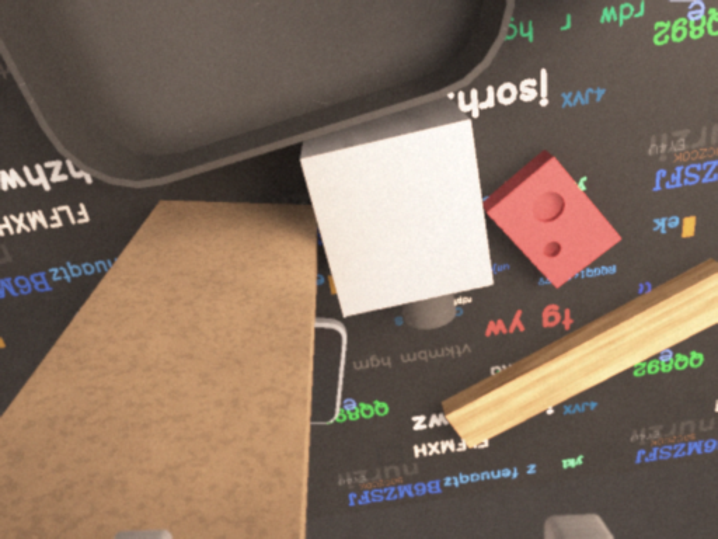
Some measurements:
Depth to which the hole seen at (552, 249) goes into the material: 5 millimetres
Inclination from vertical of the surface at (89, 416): 0°
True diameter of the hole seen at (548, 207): 17 millimetres
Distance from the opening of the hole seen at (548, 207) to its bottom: 4 millimetres
